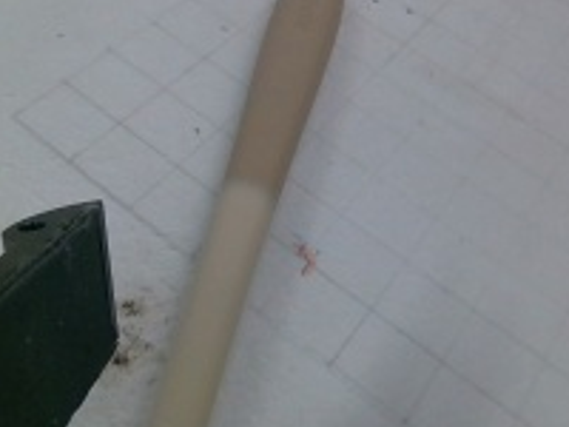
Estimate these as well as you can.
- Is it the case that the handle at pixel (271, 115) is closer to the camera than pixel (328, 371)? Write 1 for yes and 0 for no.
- 0
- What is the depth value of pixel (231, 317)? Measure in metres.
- Roughly 0.16 metres.
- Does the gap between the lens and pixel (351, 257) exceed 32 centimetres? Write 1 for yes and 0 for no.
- 0
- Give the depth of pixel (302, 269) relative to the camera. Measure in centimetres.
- Roughly 18 centimetres.
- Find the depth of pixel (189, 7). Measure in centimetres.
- Roughly 22 centimetres.
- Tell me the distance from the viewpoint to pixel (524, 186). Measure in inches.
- Roughly 8 inches.
